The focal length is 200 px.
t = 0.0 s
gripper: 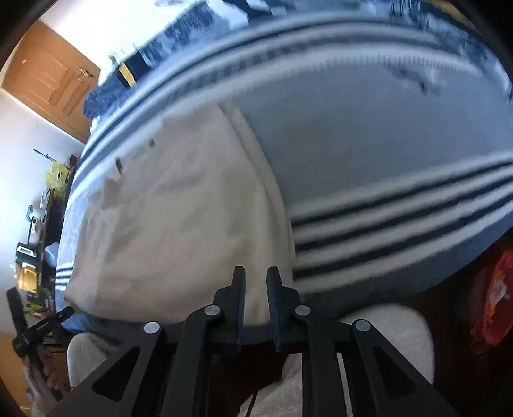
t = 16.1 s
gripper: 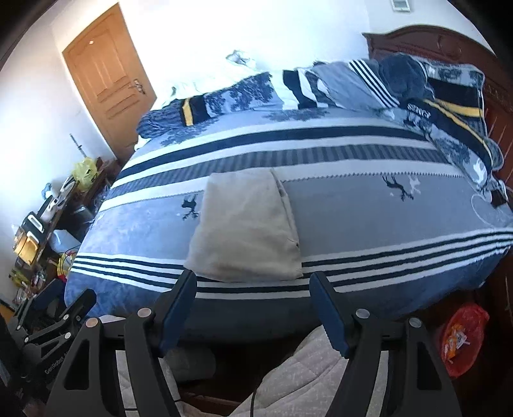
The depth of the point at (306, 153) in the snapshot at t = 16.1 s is 59.2 centimetres.
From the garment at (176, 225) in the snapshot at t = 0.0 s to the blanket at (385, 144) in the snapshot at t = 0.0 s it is 24.5 centimetres.
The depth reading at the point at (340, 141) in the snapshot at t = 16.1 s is 60.3 centimetres.
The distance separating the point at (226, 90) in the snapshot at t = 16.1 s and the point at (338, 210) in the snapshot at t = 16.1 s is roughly 97.5 centimetres.
